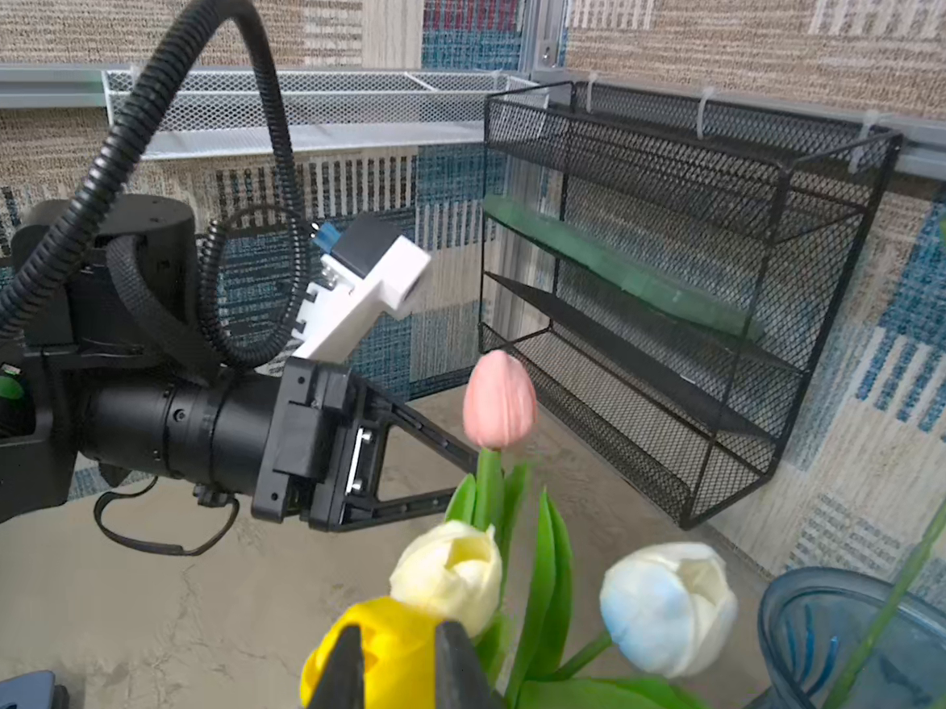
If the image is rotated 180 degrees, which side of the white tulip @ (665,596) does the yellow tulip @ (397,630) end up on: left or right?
right
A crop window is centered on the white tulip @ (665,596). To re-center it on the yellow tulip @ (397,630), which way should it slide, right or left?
left
